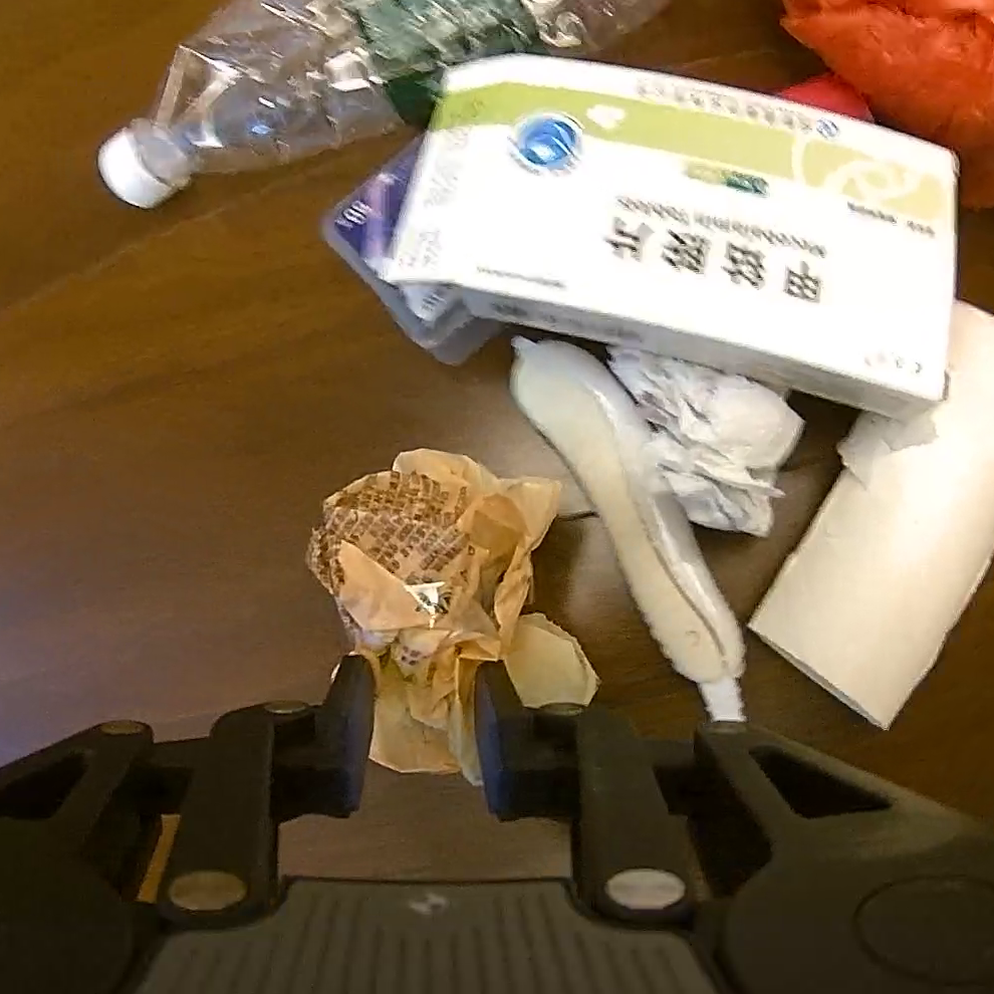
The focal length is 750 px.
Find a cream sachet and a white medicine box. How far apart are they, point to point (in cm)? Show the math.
Cream sachet: at (637, 528), depth ≈ 20.7 cm
White medicine box: at (688, 226), depth ≈ 18.1 cm
Difference across the image ≈ 8.1 cm
Depth difference = 20.7 − 18.1 = 2.6 cm
Distance = √(difference across the image² + depth difference²) = √(8.1² + 2.6²) = 8.5 cm
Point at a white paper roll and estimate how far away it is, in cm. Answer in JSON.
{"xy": [920, 539], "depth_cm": 17.0}
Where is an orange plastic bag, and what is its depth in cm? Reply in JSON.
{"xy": [928, 17], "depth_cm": 14.8}
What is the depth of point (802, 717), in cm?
20.0
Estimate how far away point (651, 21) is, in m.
0.23
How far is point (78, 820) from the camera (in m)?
0.07
